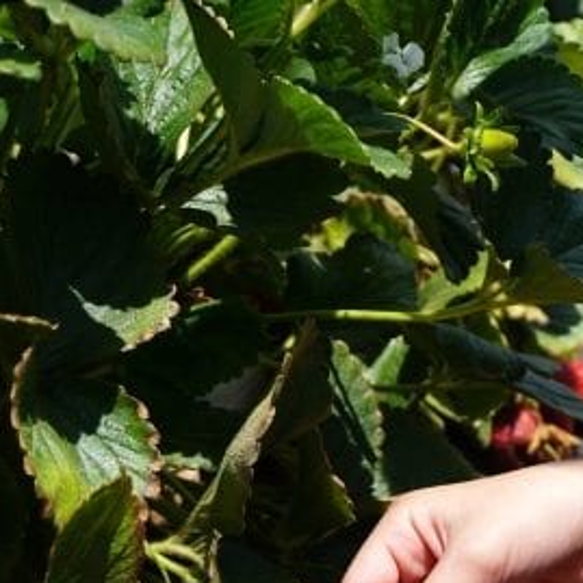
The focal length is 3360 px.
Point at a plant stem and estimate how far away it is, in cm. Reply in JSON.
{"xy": [397, 313], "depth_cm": 140.8}
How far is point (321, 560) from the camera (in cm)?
136.4
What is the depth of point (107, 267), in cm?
125.0
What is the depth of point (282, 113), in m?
1.212
